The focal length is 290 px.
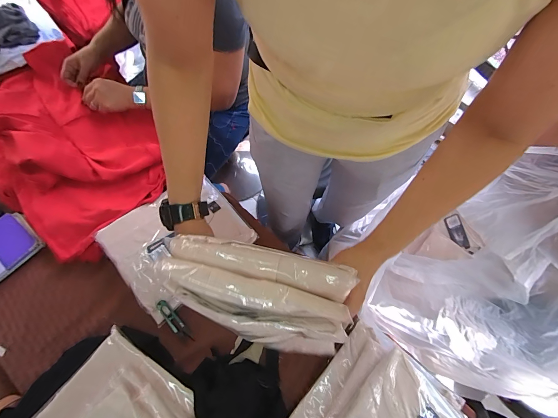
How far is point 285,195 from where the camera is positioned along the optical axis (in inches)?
26.89

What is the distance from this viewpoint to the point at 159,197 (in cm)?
64.1

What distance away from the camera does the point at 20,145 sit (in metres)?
0.598

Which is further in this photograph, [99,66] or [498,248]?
[99,66]

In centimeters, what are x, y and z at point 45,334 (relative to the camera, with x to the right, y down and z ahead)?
(-46.5, 25.1, 57.0)

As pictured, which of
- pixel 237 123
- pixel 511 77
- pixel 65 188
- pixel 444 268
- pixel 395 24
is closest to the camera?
pixel 395 24

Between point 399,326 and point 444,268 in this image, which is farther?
point 444,268

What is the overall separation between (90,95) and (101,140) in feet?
0.353

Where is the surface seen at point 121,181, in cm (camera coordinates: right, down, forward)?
(-36.0, -6.3, 65.4)

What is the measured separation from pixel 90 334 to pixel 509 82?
771mm

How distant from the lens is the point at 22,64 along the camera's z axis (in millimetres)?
745

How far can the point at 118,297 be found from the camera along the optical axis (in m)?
0.606

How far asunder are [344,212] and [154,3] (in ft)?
2.016

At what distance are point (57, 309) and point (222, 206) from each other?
15.62 inches

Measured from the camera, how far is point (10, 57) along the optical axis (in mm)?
724

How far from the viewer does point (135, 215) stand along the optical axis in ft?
2.026

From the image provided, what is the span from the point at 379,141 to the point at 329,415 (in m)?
0.458

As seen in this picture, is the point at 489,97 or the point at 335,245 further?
the point at 335,245

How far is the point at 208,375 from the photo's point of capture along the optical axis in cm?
53.0

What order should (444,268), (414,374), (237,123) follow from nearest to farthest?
(414,374)
(444,268)
(237,123)

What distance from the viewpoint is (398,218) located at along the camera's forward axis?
384 millimetres

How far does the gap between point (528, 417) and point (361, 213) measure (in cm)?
65.8

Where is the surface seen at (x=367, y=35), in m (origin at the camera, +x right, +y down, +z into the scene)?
(0.075, -0.147, 0.243)
